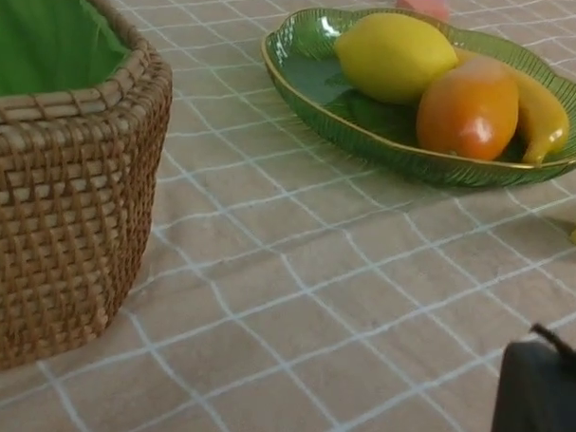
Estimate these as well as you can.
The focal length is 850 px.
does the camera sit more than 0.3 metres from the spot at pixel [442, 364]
yes
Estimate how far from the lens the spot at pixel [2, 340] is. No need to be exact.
about 0.35 metres
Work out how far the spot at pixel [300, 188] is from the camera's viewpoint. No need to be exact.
about 0.56 metres
